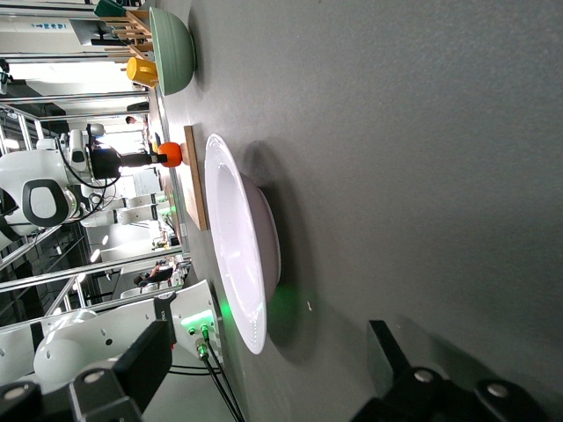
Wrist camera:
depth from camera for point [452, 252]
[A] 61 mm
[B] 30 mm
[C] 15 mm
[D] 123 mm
[D] 123 mm
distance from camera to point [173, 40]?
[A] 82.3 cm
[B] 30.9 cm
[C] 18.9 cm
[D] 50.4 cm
[D] 50.4 cm
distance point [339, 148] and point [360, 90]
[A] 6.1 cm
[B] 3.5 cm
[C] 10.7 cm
[B] 3.5 cm
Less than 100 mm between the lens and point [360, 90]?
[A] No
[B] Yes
[A] No
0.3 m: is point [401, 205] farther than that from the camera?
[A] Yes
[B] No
[B] No
